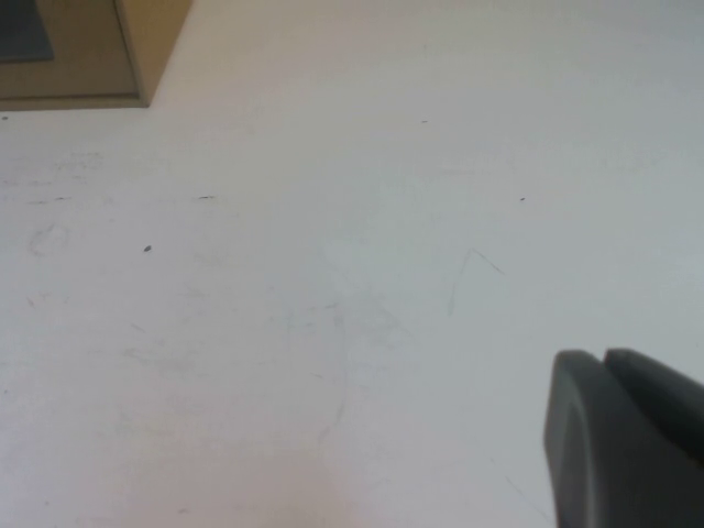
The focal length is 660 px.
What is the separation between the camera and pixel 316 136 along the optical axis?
15.61 inches

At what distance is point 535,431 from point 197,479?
0.12 metres

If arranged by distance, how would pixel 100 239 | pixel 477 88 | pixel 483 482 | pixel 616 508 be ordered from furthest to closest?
pixel 477 88 > pixel 100 239 > pixel 483 482 > pixel 616 508

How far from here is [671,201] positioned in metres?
0.34

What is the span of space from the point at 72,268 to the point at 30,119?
0.16m

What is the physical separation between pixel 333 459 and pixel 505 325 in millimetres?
95

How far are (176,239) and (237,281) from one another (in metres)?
0.05

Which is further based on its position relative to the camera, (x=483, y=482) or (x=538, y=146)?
(x=538, y=146)

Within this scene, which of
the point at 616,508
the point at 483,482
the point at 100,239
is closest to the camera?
the point at 616,508

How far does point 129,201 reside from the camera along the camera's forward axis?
1.178 ft

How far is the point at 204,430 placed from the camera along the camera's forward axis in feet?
0.83

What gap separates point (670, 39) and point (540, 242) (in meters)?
0.25

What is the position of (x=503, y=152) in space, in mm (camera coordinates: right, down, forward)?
(90, -67, 376)

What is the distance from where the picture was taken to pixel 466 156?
1.231 feet

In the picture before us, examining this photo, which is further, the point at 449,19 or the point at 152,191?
the point at 449,19

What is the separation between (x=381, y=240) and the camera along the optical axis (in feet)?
1.07

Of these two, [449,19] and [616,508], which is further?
[449,19]

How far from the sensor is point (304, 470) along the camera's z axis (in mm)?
240

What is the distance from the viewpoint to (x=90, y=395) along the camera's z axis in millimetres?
268

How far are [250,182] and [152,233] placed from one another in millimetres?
62

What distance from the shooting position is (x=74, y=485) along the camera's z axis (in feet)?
0.79

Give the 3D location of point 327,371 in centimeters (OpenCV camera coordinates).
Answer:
(-0.6, 4.1, 27.1)

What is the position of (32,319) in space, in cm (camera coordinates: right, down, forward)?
(-13.9, 2.2, 30.0)
